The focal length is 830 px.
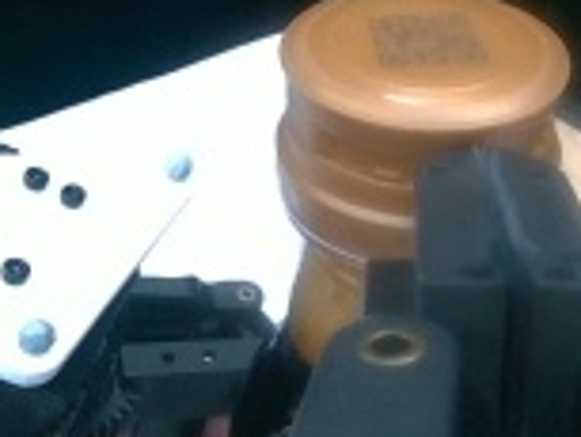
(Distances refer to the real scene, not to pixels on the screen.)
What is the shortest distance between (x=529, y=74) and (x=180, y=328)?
5.20 inches

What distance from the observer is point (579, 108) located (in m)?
1.559

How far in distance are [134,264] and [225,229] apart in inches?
11.64

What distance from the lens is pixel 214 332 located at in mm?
215

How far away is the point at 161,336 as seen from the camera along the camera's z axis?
0.207m

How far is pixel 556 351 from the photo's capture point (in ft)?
0.246

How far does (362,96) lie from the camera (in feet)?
0.316

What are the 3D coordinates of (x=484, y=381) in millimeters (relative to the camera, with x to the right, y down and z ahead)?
(19, 16, 78)

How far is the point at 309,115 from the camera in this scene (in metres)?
0.112

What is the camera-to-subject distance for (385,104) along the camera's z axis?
0.305 ft

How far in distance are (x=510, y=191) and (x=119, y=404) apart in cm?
12.8

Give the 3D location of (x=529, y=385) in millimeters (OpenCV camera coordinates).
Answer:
(23, 16, 76)

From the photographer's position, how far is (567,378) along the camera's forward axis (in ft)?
0.249

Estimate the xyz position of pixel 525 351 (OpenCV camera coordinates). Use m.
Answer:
(0.022, 0.013, 0.076)

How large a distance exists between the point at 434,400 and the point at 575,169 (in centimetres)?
47.8

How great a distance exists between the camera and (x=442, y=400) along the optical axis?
0.208ft

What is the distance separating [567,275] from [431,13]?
2.43 inches

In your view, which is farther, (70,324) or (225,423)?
(225,423)

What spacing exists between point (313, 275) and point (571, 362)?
0.059 m
